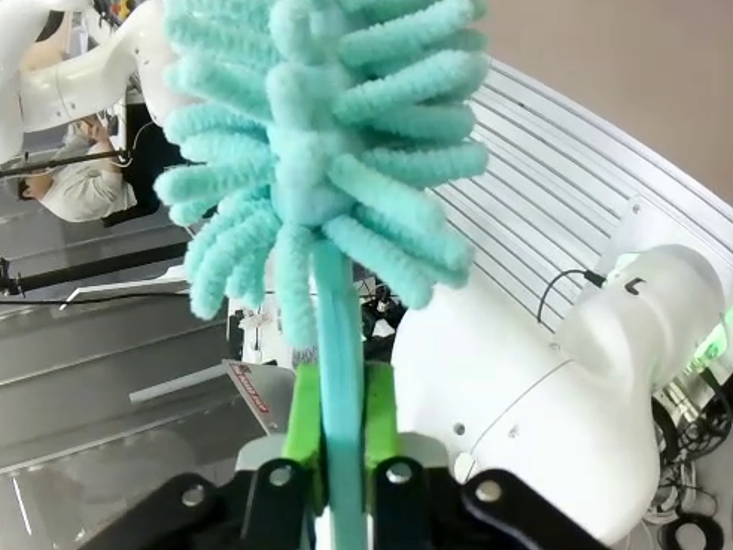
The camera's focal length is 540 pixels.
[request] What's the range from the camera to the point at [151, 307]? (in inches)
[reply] Estimated at 137.8in.
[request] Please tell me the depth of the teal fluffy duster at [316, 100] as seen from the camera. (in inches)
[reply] That's 3.6in.
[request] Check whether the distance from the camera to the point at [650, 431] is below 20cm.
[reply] No
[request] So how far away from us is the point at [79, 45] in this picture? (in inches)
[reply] 109.4in.
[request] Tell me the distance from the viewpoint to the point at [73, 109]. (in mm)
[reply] The depth is 788mm.
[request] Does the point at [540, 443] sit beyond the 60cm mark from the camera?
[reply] No
